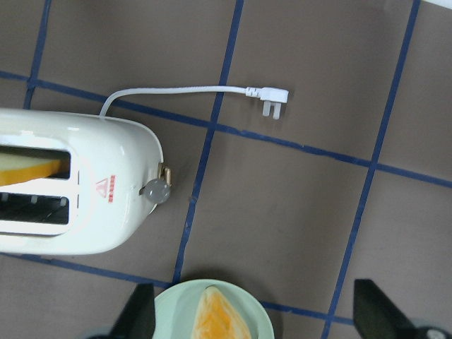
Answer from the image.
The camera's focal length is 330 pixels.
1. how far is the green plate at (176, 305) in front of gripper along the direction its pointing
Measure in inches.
Approximately 11.3 in.
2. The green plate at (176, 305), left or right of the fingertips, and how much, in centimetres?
Left by 8.6 cm.
